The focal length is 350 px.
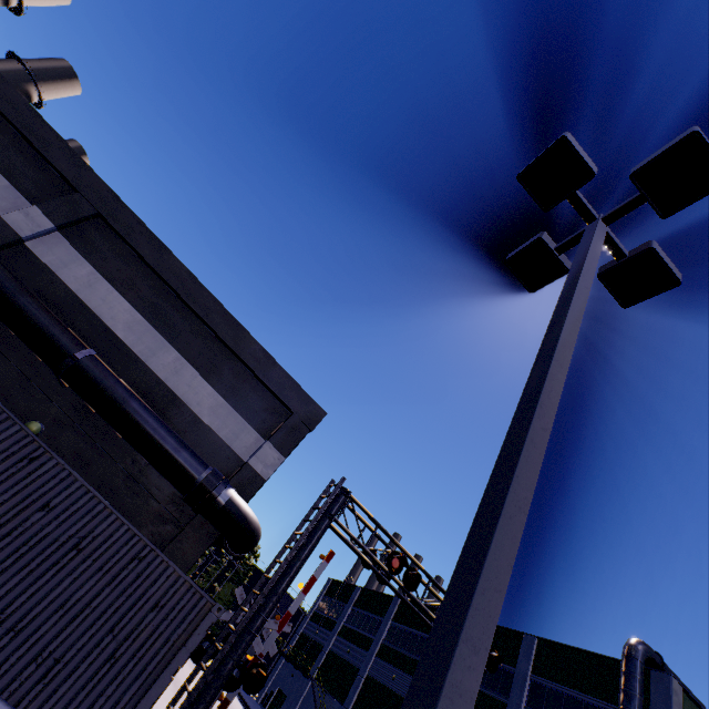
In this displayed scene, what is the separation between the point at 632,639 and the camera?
20.3 metres

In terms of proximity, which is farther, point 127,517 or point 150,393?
point 150,393

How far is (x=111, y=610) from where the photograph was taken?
230 inches

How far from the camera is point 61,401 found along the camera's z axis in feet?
34.0

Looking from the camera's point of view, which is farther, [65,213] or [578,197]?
[65,213]

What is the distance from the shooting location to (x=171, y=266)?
1328 centimetres

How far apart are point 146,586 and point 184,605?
75cm

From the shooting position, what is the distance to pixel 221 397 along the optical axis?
12.7m

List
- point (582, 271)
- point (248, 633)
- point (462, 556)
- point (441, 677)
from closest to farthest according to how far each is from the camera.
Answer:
point (441, 677) → point (462, 556) → point (582, 271) → point (248, 633)

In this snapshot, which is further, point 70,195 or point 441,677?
point 70,195

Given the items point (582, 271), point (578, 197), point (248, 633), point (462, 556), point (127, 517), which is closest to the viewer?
point (462, 556)

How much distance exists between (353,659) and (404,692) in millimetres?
8474

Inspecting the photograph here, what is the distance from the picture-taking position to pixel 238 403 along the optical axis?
1293 centimetres

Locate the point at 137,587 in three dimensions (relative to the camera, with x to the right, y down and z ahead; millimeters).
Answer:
(-3749, 4037, 6137)

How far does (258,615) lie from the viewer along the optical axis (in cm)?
974

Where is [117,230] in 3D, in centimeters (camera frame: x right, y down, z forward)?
(-852, -445, 1277)

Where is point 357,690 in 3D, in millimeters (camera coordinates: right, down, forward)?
(253, 30765, 32438)

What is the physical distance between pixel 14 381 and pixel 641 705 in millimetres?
30953

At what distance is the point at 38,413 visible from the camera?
998cm

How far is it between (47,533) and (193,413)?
6.31 metres

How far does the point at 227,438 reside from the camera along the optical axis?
1230cm

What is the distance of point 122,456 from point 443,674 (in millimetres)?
11872

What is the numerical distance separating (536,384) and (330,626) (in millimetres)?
51578
